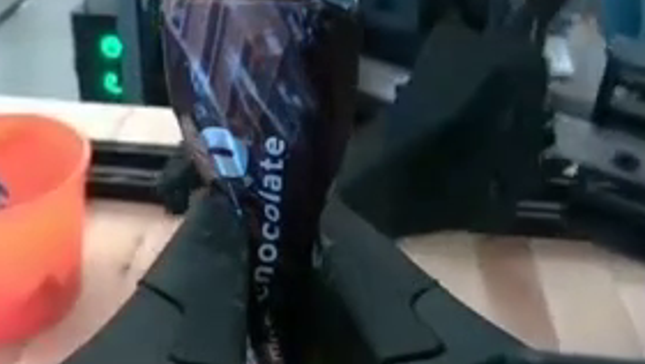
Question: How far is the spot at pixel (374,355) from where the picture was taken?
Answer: ~6.6 cm.

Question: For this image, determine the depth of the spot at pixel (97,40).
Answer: ~211.4 cm.

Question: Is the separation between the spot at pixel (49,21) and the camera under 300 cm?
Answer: No.

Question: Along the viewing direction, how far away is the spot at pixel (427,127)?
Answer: ~18.9 cm.

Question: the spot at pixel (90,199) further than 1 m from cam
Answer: No.

